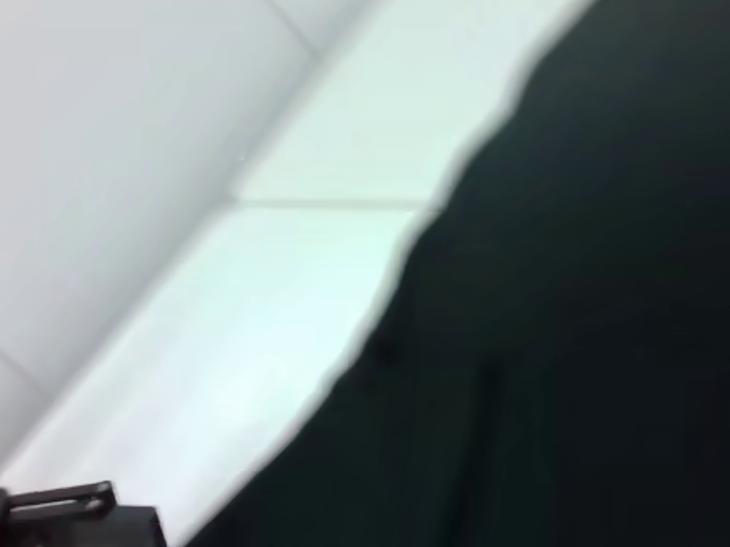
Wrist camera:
Quick one: depth of point x=54, y=340? (Unit: inches) A rough figure will do. Reply in plain English.
=> Looks like 32 inches.
So how far is point x=528, y=306 from point x=683, y=154? (Unit: inches) A rough figure will do. Reply in plain English.
=> Somewhere around 4 inches.
I'd like to know which is nearer the camera: point x=528, y=306 or point x=39, y=478. Reply in plain English.
=> I'd say point x=528, y=306.
Out of point x=683, y=154 and point x=89, y=162, which is closer in? Reply in plain English.
=> It looks like point x=683, y=154 is nearer.
